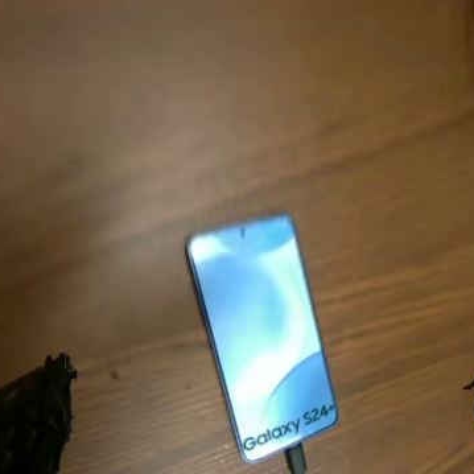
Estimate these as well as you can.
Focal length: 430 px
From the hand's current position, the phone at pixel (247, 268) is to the left.
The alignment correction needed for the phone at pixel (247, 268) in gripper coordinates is 21 mm left and 73 mm down.
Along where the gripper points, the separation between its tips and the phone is 178 mm.
